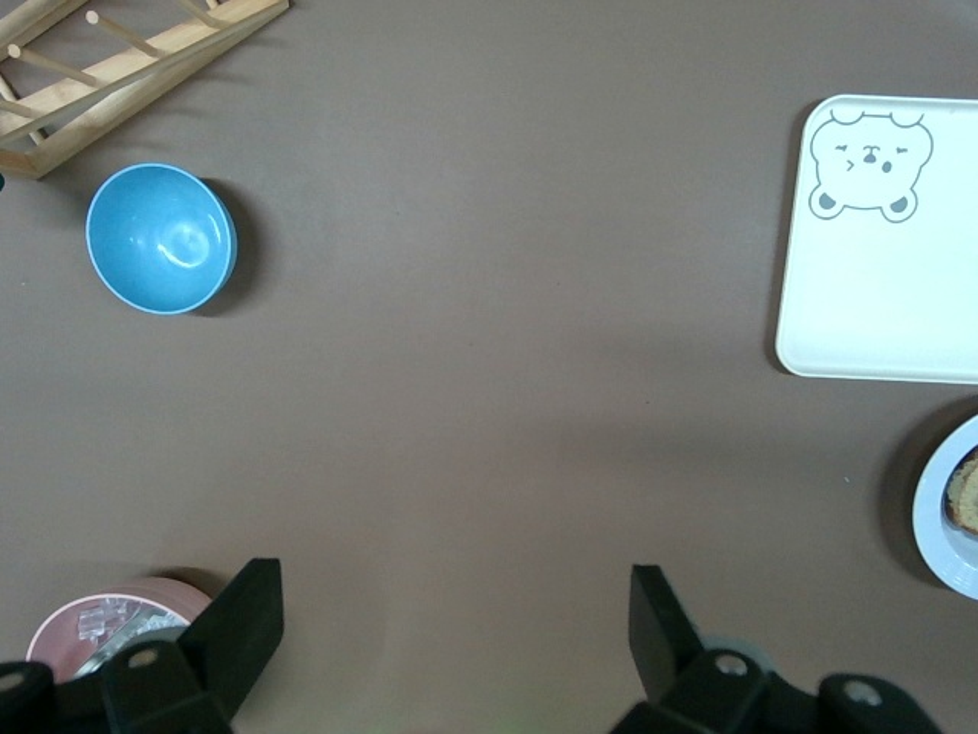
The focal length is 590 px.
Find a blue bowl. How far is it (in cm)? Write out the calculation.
Pixel: (161, 237)
Edge pixels: (109, 288), (209, 189)
Size in the image = sqrt((209 - 109)**2 + (288 - 189)**2) = 141 px
Real size ~ 13.3 cm
Depth = focal length * real size / size in the image = 590 * 13.3 / 141 = 55.7 cm
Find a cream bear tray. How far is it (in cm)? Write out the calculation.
Pixel: (880, 268)
Edge pixels: (876, 377), (888, 98)
Size in the image = sqrt((888 - 876)**2 + (377 - 98)**2) = 279 px
Real size ~ 26.8 cm
Depth = focal length * real size / size in the image = 590 * 26.8 / 279 = 56.7 cm
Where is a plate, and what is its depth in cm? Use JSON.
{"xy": [949, 549], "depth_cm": 60.4}
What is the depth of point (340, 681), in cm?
67.0
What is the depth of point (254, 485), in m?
0.632
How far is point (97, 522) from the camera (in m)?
0.642
